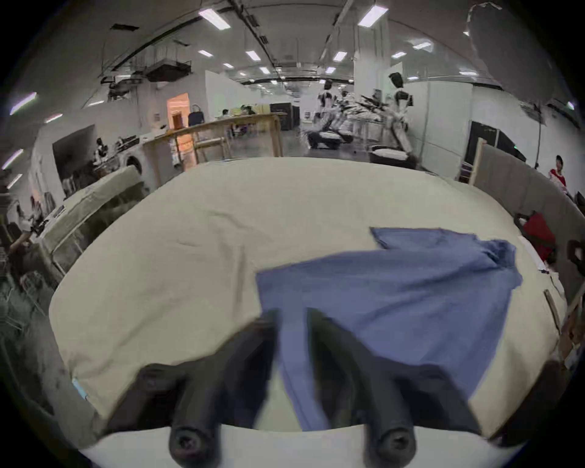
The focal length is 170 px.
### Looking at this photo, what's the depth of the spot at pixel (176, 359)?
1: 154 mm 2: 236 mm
1

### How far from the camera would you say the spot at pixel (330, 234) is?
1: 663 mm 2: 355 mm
2

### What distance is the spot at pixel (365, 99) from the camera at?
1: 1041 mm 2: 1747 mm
2

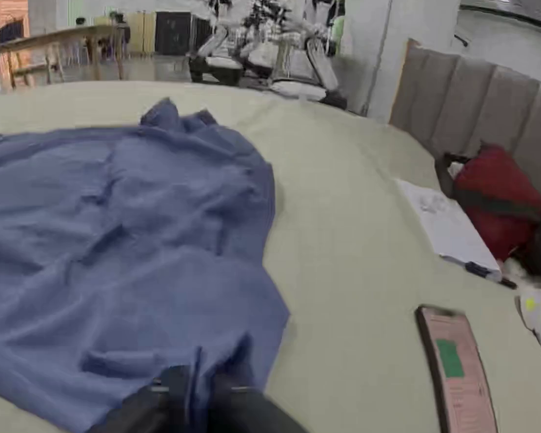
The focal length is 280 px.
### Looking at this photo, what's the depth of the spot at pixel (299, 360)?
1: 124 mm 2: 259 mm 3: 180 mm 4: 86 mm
3

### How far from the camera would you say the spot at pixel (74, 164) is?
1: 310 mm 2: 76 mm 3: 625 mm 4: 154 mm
1

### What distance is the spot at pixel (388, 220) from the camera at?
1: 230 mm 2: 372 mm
2

